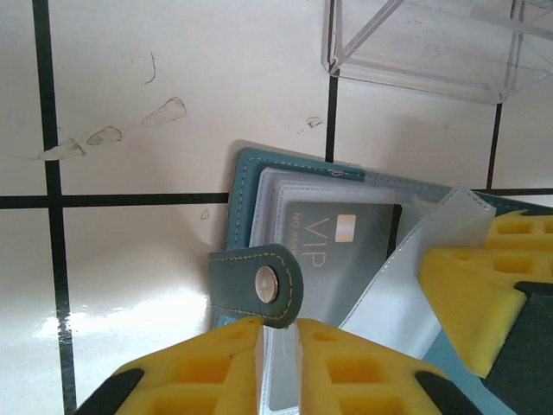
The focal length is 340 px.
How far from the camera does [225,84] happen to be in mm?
122

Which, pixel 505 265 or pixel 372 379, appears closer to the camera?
pixel 372 379

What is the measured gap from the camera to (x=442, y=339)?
0.498 feet

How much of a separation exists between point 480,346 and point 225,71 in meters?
0.119

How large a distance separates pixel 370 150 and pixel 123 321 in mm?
120

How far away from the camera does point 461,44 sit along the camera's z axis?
15.8 cm

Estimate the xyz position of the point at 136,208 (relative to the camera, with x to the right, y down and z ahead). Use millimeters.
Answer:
(-48, 0, 118)

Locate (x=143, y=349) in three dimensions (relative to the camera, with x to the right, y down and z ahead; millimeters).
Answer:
(-49, 52, 126)

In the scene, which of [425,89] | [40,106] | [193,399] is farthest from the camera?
[425,89]

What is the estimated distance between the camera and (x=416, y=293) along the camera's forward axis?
5.23 inches

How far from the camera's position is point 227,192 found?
12.9 centimetres

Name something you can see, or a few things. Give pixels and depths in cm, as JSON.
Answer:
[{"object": "card holder", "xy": [244, 186], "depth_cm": 12.6}]

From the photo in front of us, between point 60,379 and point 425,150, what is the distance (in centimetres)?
17.5

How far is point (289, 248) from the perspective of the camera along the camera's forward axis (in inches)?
5.19

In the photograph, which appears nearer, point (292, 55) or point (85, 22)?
point (85, 22)

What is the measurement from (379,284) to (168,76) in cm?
10.6

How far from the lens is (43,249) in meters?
0.109

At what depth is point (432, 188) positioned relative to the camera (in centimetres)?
16.1
